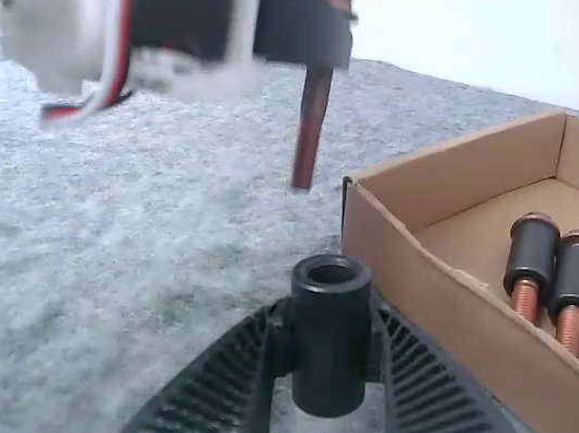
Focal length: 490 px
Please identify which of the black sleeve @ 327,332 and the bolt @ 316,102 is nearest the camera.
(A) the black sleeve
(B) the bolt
A
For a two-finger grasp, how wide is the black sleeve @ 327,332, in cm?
1.7 cm
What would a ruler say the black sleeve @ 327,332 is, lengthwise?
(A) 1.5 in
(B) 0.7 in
A
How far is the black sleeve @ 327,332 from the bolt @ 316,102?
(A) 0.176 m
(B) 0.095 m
B
